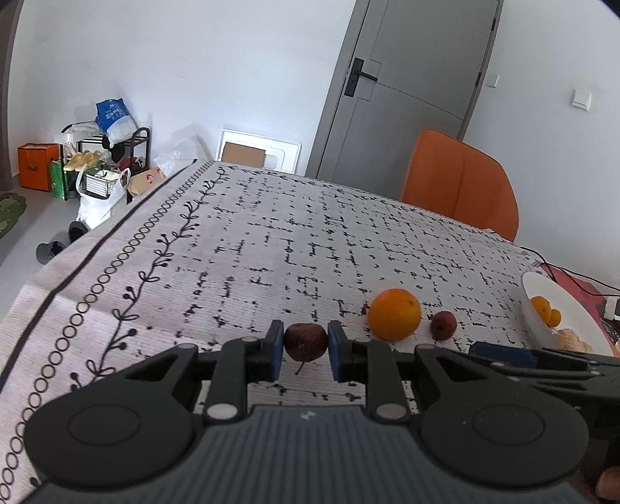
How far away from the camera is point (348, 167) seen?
65.12 inches

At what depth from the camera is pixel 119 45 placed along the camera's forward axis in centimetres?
110.6

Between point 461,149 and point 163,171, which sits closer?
point 461,149

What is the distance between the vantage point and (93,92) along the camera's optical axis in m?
1.248

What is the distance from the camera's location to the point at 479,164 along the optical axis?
75.9 cm

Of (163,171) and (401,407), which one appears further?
(163,171)

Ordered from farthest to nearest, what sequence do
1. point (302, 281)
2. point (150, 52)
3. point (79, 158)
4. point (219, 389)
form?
point (79, 158) → point (150, 52) → point (302, 281) → point (219, 389)

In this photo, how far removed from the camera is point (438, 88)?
53.76 inches

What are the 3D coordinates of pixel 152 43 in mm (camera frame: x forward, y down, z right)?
(1152, -1266, -913)

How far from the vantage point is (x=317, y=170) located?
5.456 ft

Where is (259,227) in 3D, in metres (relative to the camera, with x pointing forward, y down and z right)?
(0.300, -0.033, -0.051)

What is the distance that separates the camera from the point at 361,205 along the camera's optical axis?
43.3 cm

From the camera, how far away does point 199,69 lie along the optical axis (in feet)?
4.242

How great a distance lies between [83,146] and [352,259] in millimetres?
1908

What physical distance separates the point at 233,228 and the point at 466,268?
0.296 metres

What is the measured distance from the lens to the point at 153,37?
112.8 cm

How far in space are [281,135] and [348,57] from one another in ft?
1.967

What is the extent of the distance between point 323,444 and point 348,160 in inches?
67.45

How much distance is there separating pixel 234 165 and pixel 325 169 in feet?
4.228

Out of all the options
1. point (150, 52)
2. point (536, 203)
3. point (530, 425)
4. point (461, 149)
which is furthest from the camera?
point (150, 52)

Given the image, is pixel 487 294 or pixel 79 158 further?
pixel 79 158

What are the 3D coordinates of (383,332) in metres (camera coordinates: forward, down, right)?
(0.205, 0.055, 0.056)

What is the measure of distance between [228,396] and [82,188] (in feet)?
5.639
